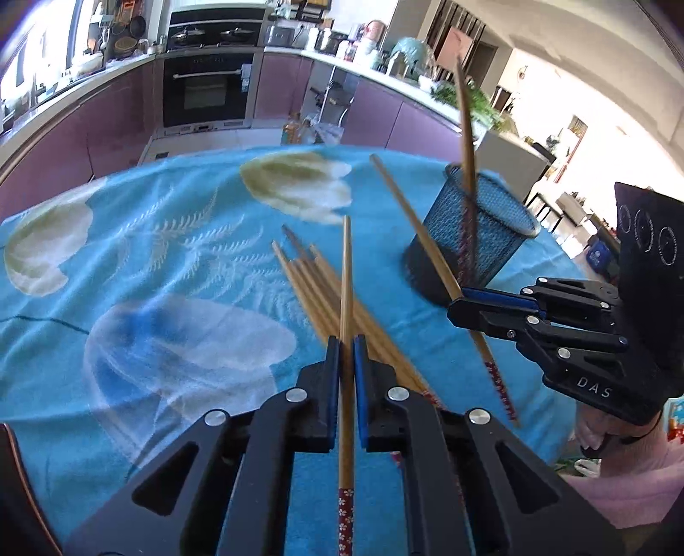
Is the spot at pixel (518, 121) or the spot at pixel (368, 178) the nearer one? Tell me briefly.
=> Closer: the spot at pixel (368, 178)
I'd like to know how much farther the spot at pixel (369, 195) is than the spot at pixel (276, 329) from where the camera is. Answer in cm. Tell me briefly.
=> 12.9 centimetres farther.
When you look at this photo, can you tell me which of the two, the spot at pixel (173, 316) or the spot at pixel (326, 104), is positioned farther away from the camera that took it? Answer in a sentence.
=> It would be the spot at pixel (326, 104).
